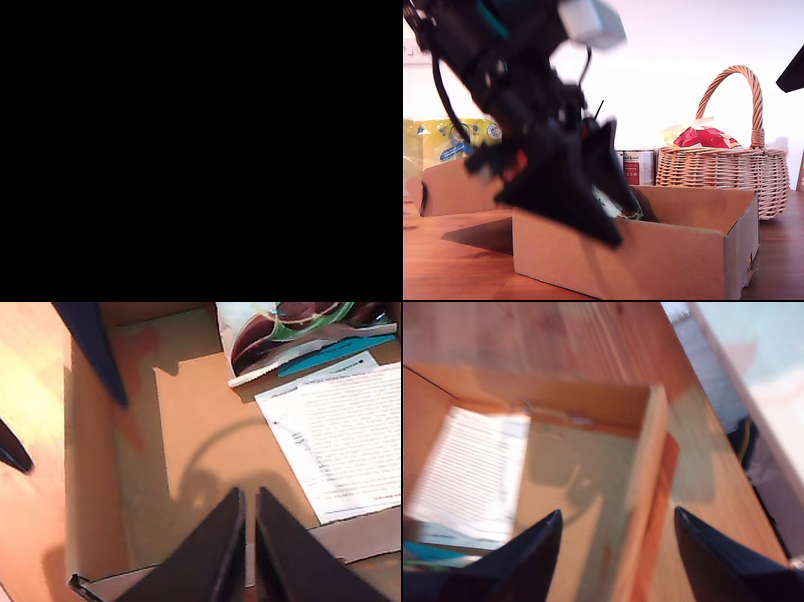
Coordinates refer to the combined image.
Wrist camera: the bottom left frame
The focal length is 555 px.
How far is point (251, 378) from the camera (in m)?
0.34
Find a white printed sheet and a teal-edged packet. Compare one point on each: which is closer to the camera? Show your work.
White printed sheet: at (362, 436), depth ~ 32.2 cm
Teal-edged packet: at (337, 351), depth ~ 35.7 cm
Compare the depths: 32.2 < 35.7
Answer: white printed sheet
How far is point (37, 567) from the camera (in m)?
0.30
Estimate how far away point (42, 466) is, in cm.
33.7
